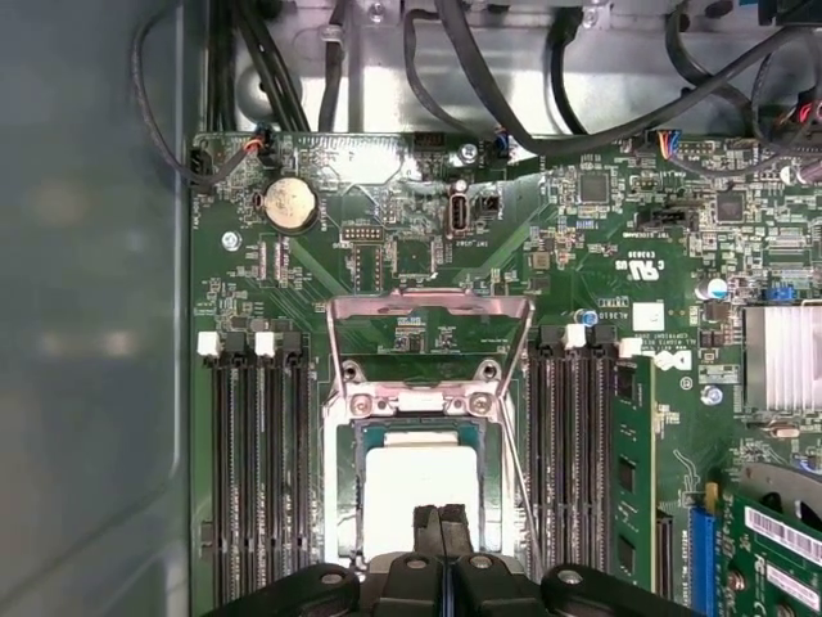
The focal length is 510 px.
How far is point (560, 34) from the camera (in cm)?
21.9
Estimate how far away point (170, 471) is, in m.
0.189
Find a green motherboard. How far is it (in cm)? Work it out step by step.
Position in the image: (644, 257)
Edges: (193, 374), (746, 374)
Size in pixels = 746 − 193 = 553 px
Real size ≈ 22.6 cm
Distance = focal length × real size ÷ size in pixels = 510 × 22.6 ÷ 553 = 20.8 cm
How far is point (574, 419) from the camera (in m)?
0.204
